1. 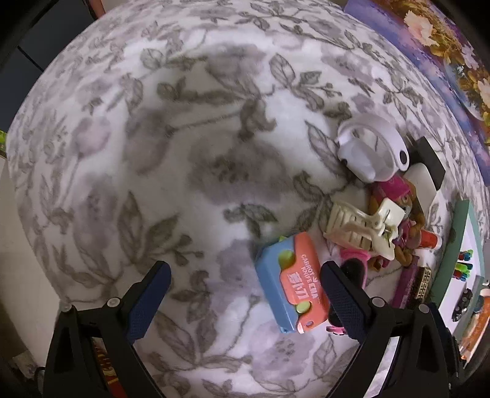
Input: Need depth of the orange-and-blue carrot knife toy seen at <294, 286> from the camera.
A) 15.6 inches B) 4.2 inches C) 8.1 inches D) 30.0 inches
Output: B
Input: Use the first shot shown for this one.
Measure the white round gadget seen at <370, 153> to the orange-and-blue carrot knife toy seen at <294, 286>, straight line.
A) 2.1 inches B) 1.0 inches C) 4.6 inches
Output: C
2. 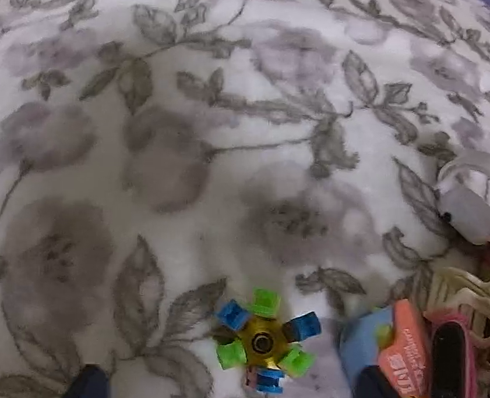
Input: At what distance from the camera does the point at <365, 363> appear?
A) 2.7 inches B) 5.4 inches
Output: B
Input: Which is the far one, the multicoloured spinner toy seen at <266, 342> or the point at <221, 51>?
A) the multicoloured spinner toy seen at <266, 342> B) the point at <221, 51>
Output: B
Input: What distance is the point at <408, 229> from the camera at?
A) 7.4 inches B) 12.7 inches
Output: A
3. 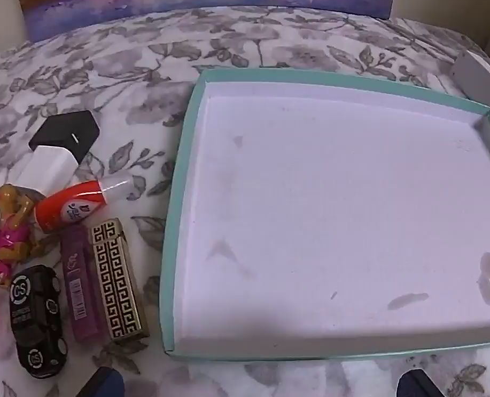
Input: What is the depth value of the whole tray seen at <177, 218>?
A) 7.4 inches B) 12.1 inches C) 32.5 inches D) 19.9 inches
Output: A
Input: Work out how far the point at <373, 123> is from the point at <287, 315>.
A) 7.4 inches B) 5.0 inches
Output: A
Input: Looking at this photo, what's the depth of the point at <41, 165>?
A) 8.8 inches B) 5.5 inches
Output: A
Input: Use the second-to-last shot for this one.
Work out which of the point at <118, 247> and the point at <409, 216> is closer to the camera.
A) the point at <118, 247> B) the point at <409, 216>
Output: A
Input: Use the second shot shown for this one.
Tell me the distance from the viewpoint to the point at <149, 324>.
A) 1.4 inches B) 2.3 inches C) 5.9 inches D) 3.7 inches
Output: C
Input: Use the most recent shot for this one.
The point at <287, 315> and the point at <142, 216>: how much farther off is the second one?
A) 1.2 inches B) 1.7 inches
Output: B
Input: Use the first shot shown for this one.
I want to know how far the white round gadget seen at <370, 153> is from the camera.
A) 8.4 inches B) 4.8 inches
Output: B
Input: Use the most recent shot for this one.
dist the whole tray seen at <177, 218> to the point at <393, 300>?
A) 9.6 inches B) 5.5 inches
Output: B
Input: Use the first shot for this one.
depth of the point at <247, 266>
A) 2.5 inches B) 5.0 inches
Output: B
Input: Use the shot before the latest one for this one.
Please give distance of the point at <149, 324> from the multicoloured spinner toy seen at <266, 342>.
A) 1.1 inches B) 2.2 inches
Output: B
